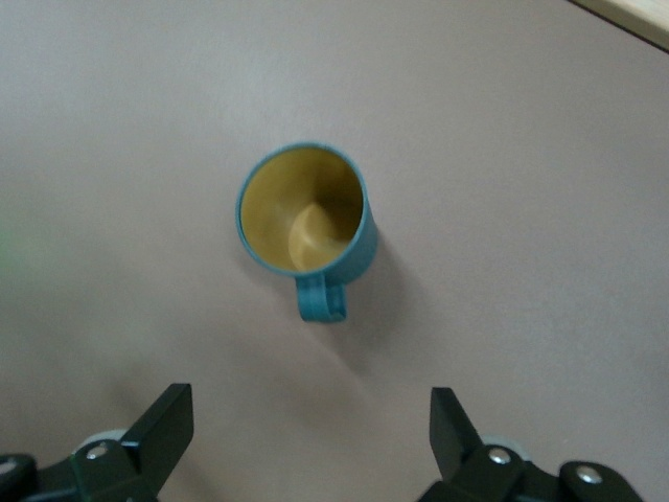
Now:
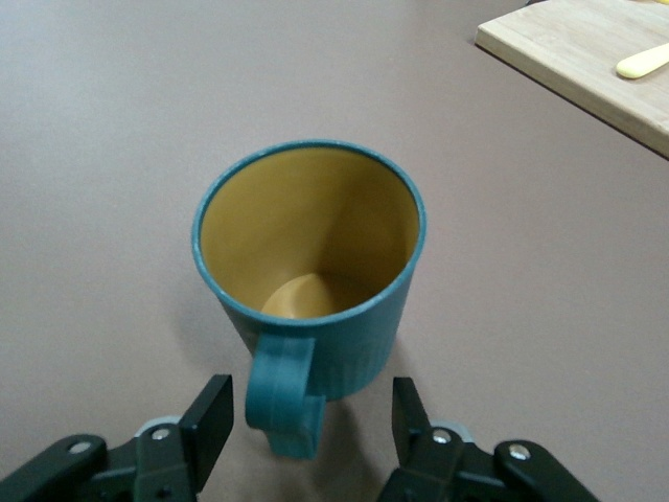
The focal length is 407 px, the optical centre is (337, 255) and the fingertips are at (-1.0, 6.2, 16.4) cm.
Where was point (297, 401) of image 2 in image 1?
[324, 307]
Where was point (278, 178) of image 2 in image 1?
[272, 174]
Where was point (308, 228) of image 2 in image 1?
[301, 184]
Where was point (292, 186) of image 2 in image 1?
[280, 173]
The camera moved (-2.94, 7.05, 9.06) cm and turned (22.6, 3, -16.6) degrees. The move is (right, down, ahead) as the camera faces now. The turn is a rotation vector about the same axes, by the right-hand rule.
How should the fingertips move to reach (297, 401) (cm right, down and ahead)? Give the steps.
Match in image 1: (324, 307)
Lens distortion: small
Without the rotation = (324, 307) rotated by (-22.6, -3, 16.6) degrees = (257, 476)
Shift in y = 476 - 401 = 75 px
Pixels from centre = 476 - 255 = 221 px
Depth = (focal length * move down - pixels from centre * move ahead) / shift = (407 * 7.05 - 221 * 9.06) / 75 = (2869.35 - 2002.26) / 75 = 867.09 / 75 = 11.6 cm
Right of the camera = (x - centre x) * depth / focal length = (297 - 337) * 11.6 / 407 = -1.1 cm
Down from the camera = (y - centre y) * depth / focal length = (401 - 255) * 11.6 / 407 = 4.2 cm
Offset = (right, down, depth) - fingertips = (-1.1, 4.2, 11.6) - (-1.0, 6.2, 16.4) = (-0.1, -2.0, -4.8) cm
Would closing now pinch that exact spot? no
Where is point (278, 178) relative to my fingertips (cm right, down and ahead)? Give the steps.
Match in image 1: (272, 174)
Lens distortion: small
Without the rotation = (272, 174) rotated by (-22.6, -3, 16.6) degrees = (253, 316)
Shift in y = 316 - 178 = 138 px
Pixels from centre = 316 - 255 = 61 px
Depth = (focal length * move down - pixels from centre * move ahead) / shift = (407 * 7.05 - 61 * 9.06) / 138 = (2869.35 - 552.66) / 138 = 2316.69 / 138 = 16.8 cm
Right of the camera = (x - centre x) * depth / focal length = (278 - 337) * 16.8 / 407 = -2.4 cm
Down from the camera = (y - centre y) * depth / focal length = (178 - 255) * 16.8 / 407 = -3.2 cm
Offset = (right, down, depth) - fingertips = (-2.4, -3.2, 16.8) - (-1.0, 6.2, 16.4) = (-1.4, -9.4, 0.4) cm
Would closing now pinch that exact spot? no
